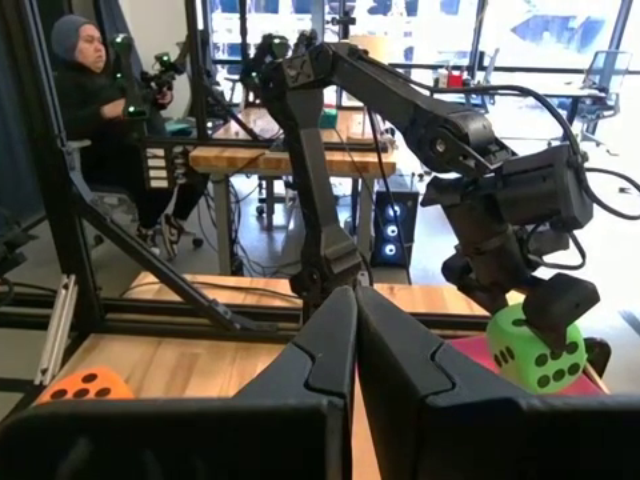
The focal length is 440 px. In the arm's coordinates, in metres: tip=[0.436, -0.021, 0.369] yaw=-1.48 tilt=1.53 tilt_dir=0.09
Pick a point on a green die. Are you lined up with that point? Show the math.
Green die: at (542, 371)
Spot straight below the gripper: below the picture
Error right in the picture ≈ 0.207 m
Error up in the picture ≈ 0.247 m
Picture right, in the arm's axes = (cos(yaw), sin(yaw)) = (cos(-1.48), sin(-1.48)) = (0.091, -0.996)
Picture up, in the arm's axes = (-sin(yaw), cos(yaw)) = (0.996, 0.091)
Move = error right × picture right + error up × picture up = 0.207 × (0.091, -0.996) + 0.247 × (0.996, 0.091) = (0.265, -0.184) m
New position = tip + move = (0.436, -0.021) + (0.265, -0.184) = (0.701, -0.205) m
Length of the move = √(0.265² + (-0.184)²) = 0.323 m
Lined up (within 0.02 m)? 0.323 ≥ 0.02, so no
